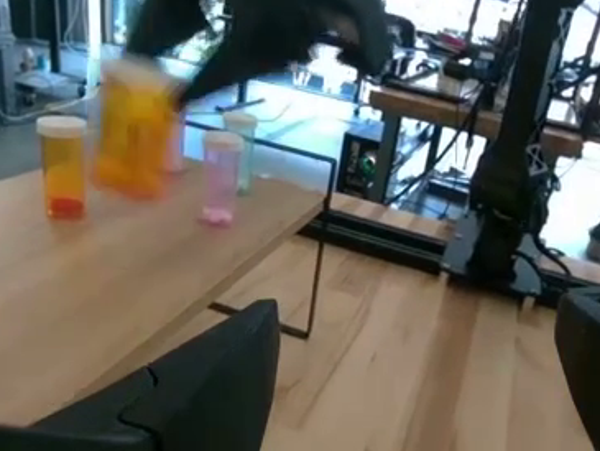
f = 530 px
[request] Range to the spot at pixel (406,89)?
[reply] 210.3cm.
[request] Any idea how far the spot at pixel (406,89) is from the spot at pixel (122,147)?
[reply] 196.7cm.
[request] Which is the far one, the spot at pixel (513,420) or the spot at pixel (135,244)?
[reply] The spot at pixel (513,420).
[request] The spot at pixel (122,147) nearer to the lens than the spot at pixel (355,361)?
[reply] Yes.
